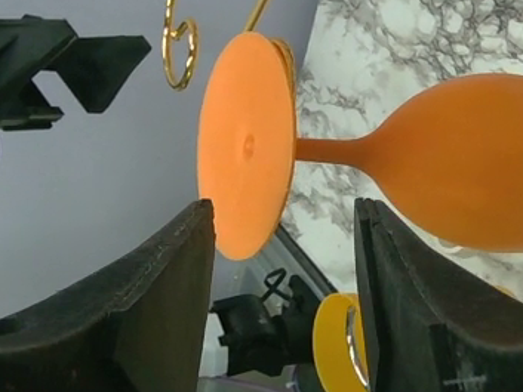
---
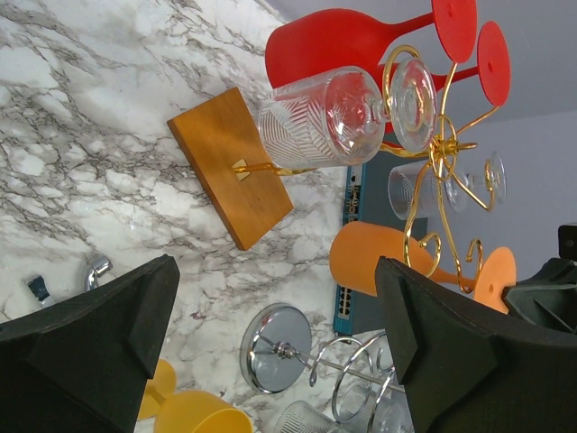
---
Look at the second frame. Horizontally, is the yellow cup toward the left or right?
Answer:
Left.
